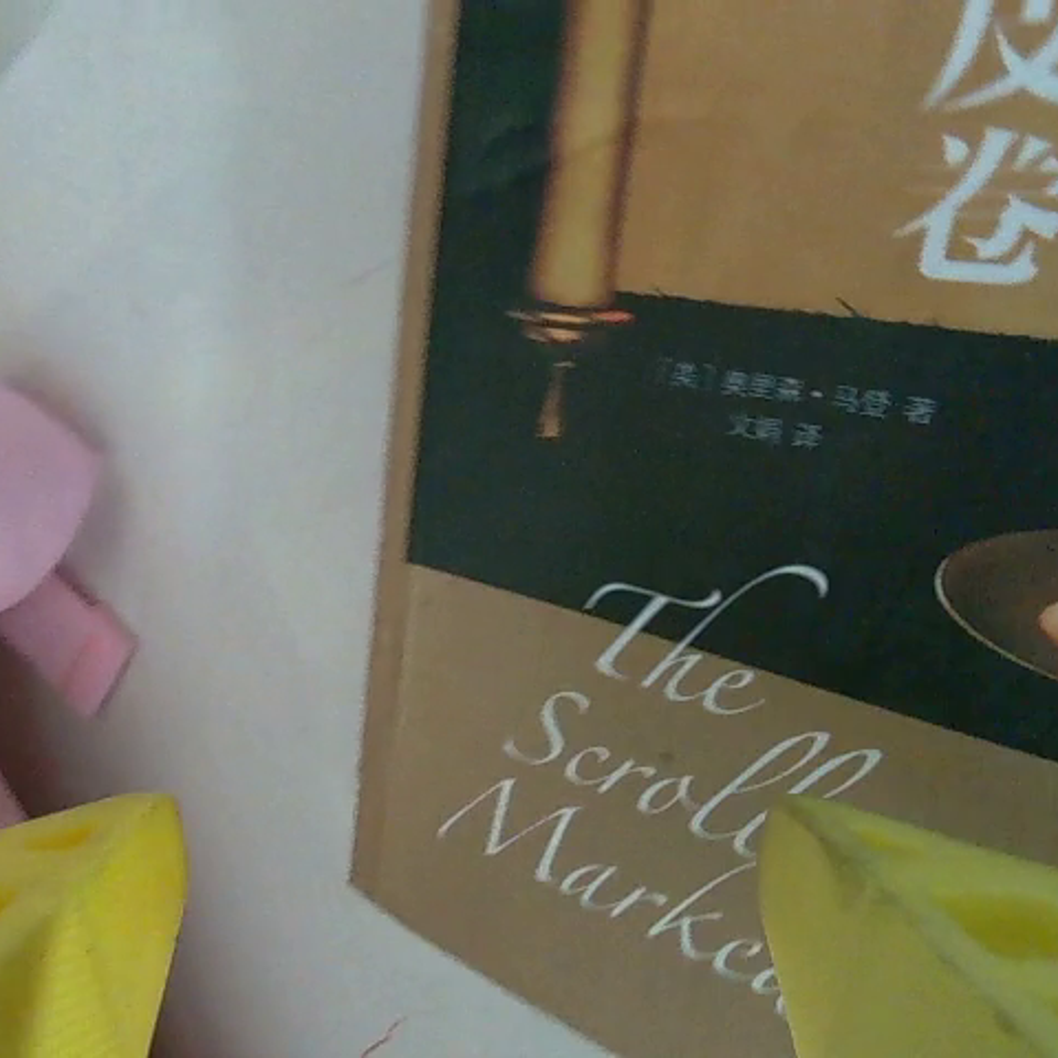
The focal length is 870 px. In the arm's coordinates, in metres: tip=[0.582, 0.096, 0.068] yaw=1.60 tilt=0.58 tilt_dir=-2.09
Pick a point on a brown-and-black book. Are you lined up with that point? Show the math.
Brown-and-black book: pixel (752, 441)
Spot straight below the gripper: (587, 730)
Error right in the picture: about 0.020 m
Error up in the picture: about 0.041 m
Picture right, in the arm's axes = (cos(yaw), sin(yaw)) = (cos(1.60), sin(1.60)) = (-0.029, 1.000)
Picture up, in the arm's axes = (-sin(yaw), cos(yaw)) = (-1.000, -0.029)
Move = error right * picture right + error up * picture up = 0.020 * (-0.029, 1.000) + 0.041 * (-1.000, -0.029) = (-0.042, 0.019) m
Target = tip + move = (0.582, 0.096) + (-0.042, 0.019) = (0.540, 0.115) m
Distance to move = sqrt((-0.042)^2 + 0.019^2) = 0.046 m
Lined up (within 0.02 m)? 0.046 >= 0.02, so no
